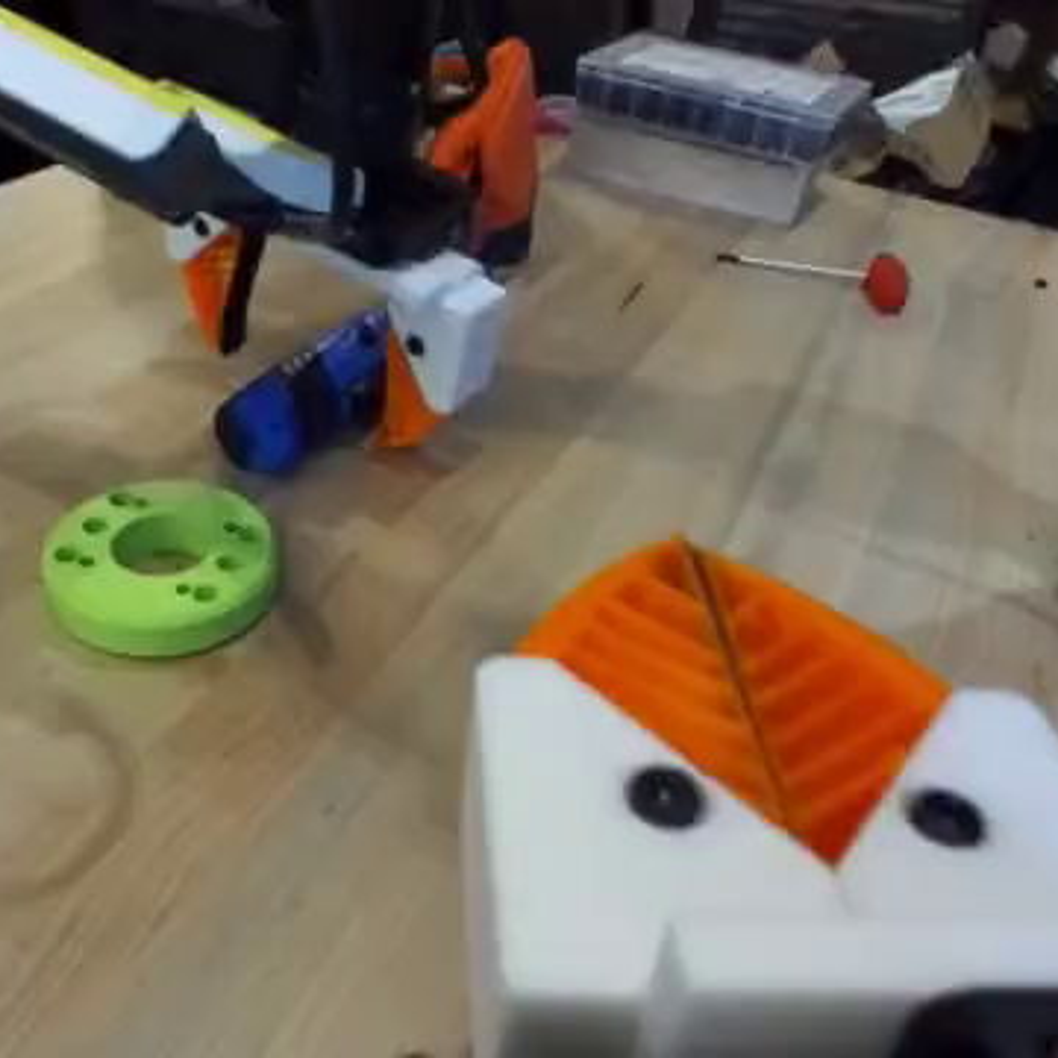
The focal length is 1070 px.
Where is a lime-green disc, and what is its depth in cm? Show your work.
Location: (163, 548)
Edges: (42, 570), (277, 570)
Span in pixels = 277 - 42 = 235 px
Real span ≈ 8.6 cm
Distance = focal length · real span / span in pixels = 1070 · 8.6 / 235 = 39.2 cm
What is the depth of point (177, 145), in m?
0.372
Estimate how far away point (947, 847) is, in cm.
10.9
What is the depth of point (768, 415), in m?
0.573
